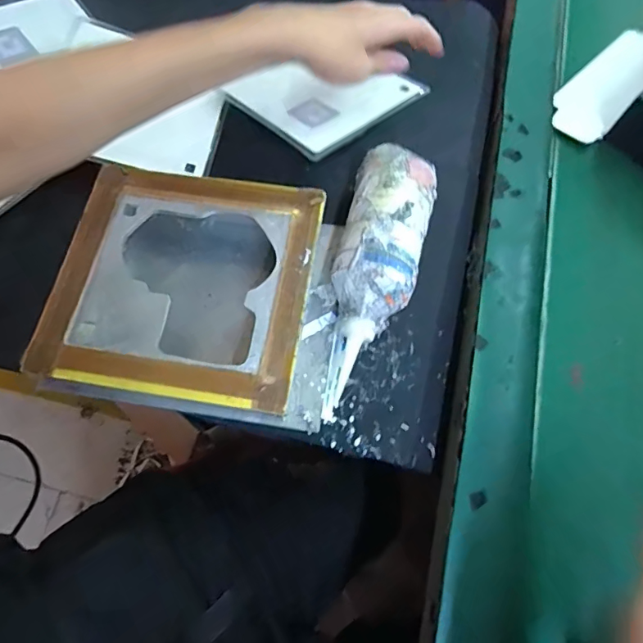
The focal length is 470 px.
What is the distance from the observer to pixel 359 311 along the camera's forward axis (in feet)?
1.27

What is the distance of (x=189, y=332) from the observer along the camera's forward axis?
1.430 ft

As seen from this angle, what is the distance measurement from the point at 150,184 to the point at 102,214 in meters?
0.05

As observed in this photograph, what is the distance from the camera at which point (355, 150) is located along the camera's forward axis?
0.49 meters

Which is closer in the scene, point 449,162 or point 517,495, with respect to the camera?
point 517,495

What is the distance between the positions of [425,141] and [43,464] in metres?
1.08

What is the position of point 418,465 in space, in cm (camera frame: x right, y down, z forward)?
(8.3, 12.3, 40.5)

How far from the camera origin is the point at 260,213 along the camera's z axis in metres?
0.41

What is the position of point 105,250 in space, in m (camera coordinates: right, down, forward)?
(-0.187, -0.062, 0.395)

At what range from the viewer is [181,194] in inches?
16.45

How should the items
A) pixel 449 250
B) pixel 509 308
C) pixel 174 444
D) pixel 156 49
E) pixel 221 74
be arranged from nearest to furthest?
pixel 156 49 → pixel 221 74 → pixel 509 308 → pixel 449 250 → pixel 174 444

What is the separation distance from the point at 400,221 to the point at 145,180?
0.766 feet

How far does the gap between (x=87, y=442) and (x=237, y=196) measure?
36.32 inches

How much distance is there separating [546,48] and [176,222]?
0.45 metres

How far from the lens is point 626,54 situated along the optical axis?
1.669 ft

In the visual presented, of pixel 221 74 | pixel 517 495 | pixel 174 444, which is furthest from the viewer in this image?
pixel 174 444

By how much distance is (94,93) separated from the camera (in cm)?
28.8

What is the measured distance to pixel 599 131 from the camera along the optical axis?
1.554 ft

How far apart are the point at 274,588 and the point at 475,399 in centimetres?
28.8

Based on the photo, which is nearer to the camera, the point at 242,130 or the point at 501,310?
the point at 501,310

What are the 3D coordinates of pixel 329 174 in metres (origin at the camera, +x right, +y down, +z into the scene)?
(0.009, -0.158, 0.495)

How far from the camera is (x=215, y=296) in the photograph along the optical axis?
44.3cm

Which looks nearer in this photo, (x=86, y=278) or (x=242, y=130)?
(x=86, y=278)
